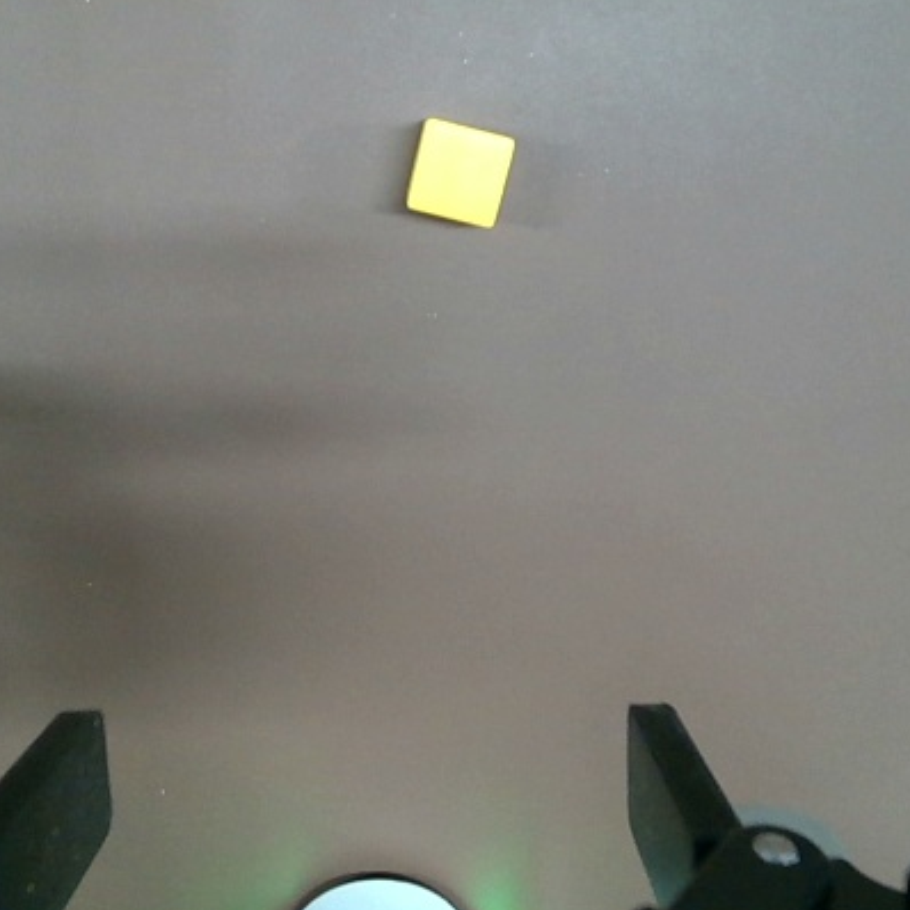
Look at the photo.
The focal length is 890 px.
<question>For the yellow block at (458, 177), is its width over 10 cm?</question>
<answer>No.</answer>
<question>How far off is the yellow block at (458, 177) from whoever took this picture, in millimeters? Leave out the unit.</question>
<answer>487</answer>
